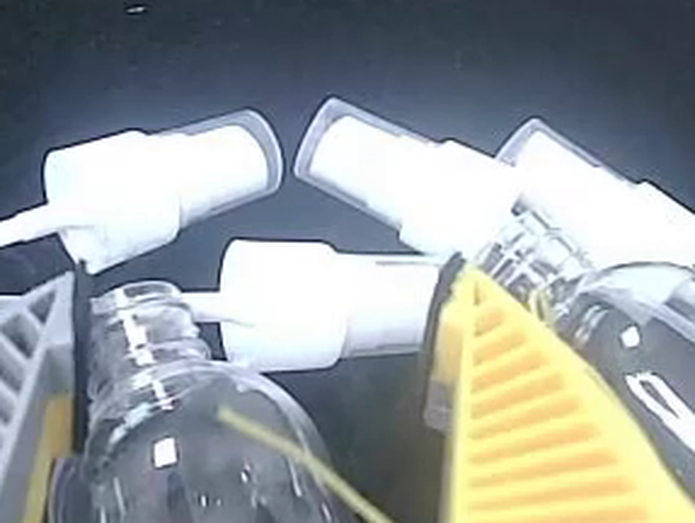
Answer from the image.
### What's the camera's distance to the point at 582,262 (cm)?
approximately 20.4 centimetres

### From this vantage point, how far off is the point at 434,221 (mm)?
approximately 210 millimetres

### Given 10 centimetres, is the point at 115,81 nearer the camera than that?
nope

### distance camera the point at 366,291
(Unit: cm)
approximately 19.8 centimetres

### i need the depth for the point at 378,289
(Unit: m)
approximately 0.199 metres

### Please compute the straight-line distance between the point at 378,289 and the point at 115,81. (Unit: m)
approximately 0.083 metres

